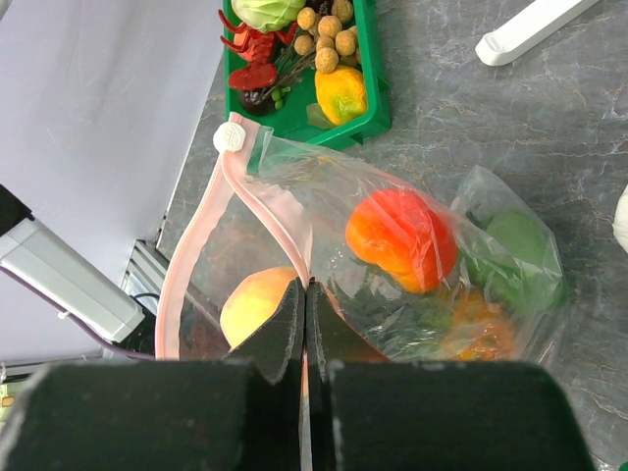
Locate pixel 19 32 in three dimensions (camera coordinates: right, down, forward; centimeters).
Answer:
(-43.6, -30.3, 56.6)

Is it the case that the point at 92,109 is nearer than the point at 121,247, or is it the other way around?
the point at 92,109

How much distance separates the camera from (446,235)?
275mm

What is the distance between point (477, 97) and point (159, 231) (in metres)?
0.665

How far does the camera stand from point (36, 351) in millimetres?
772

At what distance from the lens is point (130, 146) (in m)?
0.741

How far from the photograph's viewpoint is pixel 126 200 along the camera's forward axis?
2.553ft

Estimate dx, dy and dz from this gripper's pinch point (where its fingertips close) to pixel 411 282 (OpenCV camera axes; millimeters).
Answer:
(69, 10, 111)

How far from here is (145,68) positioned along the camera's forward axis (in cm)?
70.3

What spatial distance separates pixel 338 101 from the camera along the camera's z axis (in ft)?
1.430

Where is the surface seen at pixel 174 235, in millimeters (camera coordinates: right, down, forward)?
(-267, -1, 740)

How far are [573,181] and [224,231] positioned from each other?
1.002 feet

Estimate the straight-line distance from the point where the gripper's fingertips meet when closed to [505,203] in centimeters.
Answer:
28.3

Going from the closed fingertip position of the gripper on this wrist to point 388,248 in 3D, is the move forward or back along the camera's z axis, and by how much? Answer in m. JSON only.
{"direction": "forward", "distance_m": 0.105}

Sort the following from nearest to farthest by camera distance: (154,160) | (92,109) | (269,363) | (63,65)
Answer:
(269,363) < (63,65) < (92,109) < (154,160)

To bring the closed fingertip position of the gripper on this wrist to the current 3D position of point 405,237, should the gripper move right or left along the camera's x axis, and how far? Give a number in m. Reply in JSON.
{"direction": "right", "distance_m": 0.064}

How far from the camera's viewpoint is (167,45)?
0.713 m

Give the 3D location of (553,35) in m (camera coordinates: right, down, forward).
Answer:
(0.229, -0.190, 0.360)

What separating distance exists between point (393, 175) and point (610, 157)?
0.664 ft

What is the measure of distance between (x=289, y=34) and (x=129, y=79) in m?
0.361

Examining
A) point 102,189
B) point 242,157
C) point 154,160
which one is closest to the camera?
point 242,157

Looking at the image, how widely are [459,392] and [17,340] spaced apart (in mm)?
935

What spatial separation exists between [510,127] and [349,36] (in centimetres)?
20.2

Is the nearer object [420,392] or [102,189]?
[420,392]

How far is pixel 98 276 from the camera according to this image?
0.476 meters

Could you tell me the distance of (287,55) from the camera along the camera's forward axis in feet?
1.647
